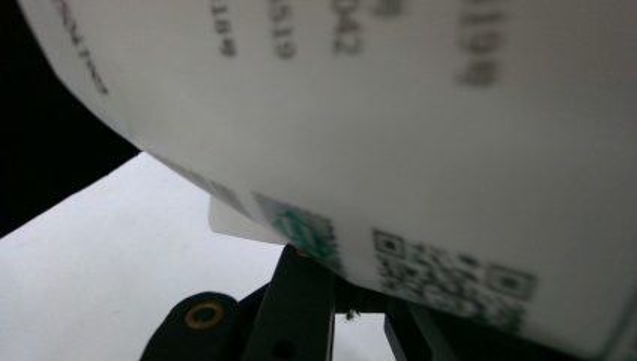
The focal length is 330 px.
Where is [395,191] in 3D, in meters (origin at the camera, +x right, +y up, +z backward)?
(0.012, -0.002, -0.051)

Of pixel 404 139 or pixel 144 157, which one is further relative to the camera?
pixel 144 157

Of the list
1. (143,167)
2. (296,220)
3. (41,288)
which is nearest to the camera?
(296,220)

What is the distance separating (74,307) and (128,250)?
0.047m

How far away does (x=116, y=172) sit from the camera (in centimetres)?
34.5

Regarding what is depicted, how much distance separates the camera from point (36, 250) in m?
0.273

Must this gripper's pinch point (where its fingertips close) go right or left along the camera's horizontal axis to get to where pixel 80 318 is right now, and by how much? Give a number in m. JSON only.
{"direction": "left", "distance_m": 0.161}

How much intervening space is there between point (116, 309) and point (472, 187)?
9.17 inches

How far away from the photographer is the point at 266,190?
2.57 inches

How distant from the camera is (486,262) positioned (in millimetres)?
50

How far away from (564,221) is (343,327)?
0.453 feet

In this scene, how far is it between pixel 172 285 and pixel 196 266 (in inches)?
0.70

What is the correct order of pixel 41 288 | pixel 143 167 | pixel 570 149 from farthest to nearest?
pixel 143 167
pixel 41 288
pixel 570 149

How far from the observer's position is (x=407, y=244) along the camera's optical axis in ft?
0.182

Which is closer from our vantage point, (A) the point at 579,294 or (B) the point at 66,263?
(A) the point at 579,294

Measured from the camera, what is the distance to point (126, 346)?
0.183 m

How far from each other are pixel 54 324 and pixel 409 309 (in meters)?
0.241

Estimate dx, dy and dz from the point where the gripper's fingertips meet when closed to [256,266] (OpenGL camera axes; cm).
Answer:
(-4.7, -4.8, -9.1)

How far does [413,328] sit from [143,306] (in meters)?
0.189

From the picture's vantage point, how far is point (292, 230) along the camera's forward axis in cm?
7.1

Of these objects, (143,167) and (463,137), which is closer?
(463,137)

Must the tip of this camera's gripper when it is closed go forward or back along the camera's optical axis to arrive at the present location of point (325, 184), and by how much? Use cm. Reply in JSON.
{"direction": "back", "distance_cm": 5.5}

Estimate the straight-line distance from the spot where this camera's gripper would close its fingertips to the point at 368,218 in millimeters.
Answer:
56

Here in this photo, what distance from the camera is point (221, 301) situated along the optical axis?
0.065 m

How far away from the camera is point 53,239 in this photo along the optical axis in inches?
11.03

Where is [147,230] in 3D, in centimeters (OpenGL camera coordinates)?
(-13.4, -4.0, -25.7)

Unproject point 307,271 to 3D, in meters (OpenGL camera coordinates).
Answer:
(-0.002, -0.020, -0.073)
